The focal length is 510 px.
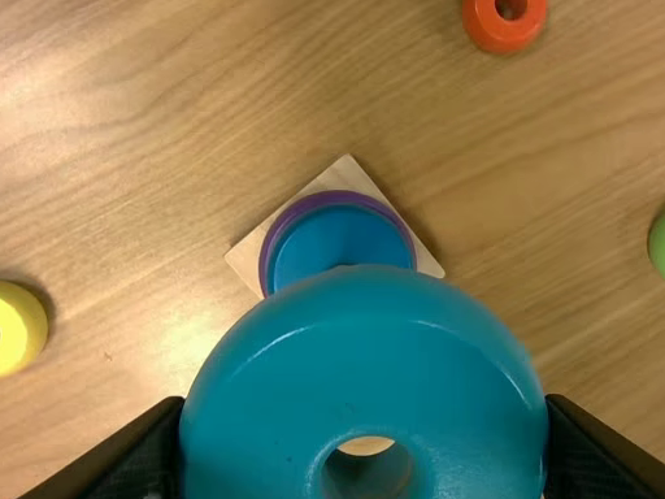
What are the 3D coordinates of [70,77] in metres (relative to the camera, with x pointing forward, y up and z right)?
(0.261, 0.086, -0.131)

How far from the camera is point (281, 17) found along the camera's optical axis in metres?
0.264

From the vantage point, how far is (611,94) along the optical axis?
281 millimetres

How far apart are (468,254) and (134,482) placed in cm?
24.9

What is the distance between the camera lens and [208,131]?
269 millimetres

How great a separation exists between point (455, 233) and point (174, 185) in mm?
155

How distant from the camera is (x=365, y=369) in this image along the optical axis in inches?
2.90

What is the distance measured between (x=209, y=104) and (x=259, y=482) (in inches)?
8.92

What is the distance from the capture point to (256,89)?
10.55 inches

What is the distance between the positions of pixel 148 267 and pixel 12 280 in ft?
0.229

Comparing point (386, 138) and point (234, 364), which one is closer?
point (234, 364)

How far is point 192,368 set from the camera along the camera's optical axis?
287mm

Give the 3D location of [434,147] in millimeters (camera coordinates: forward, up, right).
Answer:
(279, 56, 56)

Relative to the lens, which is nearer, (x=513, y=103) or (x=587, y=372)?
(x=513, y=103)

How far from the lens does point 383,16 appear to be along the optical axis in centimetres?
26.7

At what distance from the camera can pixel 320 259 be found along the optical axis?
0.733ft

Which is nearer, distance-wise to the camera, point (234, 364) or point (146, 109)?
point (234, 364)
